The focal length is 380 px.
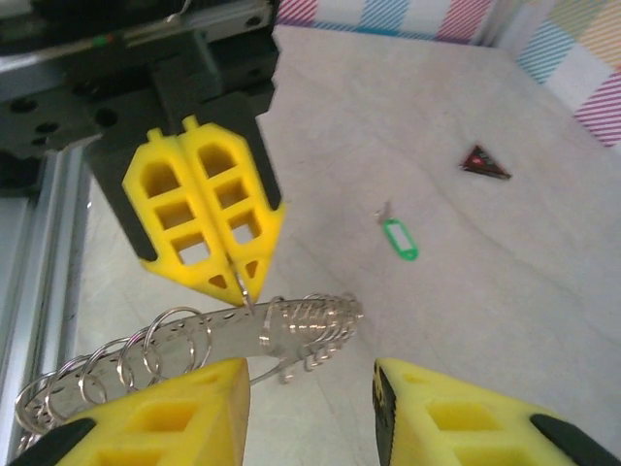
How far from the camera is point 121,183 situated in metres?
0.111

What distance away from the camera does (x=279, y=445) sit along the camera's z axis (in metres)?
0.238

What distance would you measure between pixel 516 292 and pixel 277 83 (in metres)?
0.373

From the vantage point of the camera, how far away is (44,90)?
0.102 meters

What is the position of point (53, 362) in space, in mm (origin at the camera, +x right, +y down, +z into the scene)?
(-161, 82, 240)

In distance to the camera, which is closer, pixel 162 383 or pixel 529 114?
pixel 162 383

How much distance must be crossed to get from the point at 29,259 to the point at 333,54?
48.6 cm

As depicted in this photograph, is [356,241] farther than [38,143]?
Yes

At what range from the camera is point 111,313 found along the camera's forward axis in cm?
26.7

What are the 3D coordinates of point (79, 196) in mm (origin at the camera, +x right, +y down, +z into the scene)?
(-194, -32, 323)

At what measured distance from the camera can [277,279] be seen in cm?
31.3

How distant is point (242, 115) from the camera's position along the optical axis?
120 mm

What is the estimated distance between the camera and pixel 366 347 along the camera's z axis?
0.958 ft

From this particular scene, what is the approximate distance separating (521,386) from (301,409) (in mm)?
179

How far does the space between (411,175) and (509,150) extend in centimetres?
18.1

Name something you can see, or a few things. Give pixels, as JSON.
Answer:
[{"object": "keyring", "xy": [223, 340]}]

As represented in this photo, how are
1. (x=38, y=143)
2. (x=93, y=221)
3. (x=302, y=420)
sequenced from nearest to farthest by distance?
1. (x=38, y=143)
2. (x=302, y=420)
3. (x=93, y=221)

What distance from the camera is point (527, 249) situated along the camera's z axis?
400 mm
